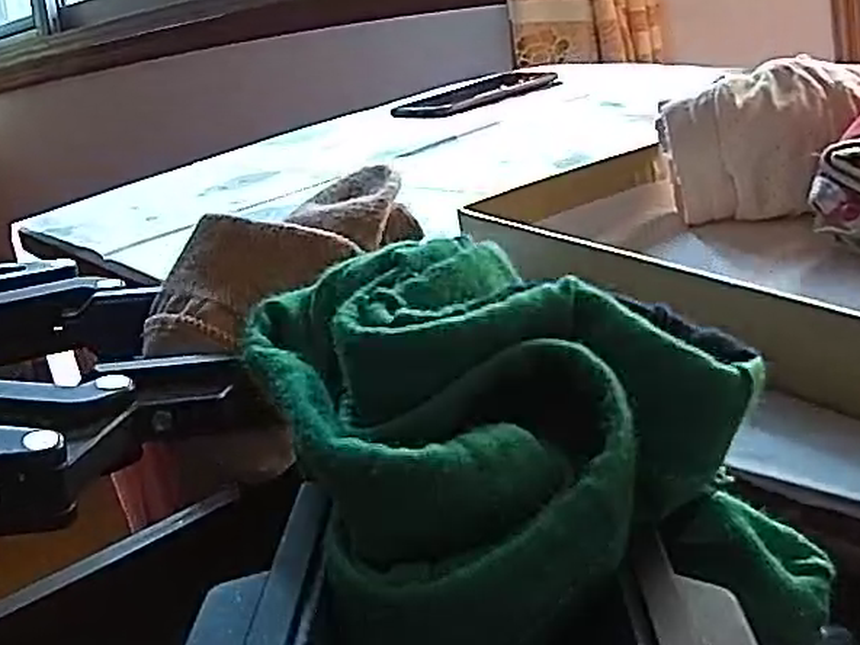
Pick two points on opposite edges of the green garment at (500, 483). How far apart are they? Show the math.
Actual size ≈ 5.2 cm
Edge pixels: (325, 543), (754, 398)
Apparent size = √((754 - 325)² + (543 - 398)²) = 453 px
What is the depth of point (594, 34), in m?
1.273
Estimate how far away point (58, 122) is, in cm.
190.8
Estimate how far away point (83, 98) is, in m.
1.855
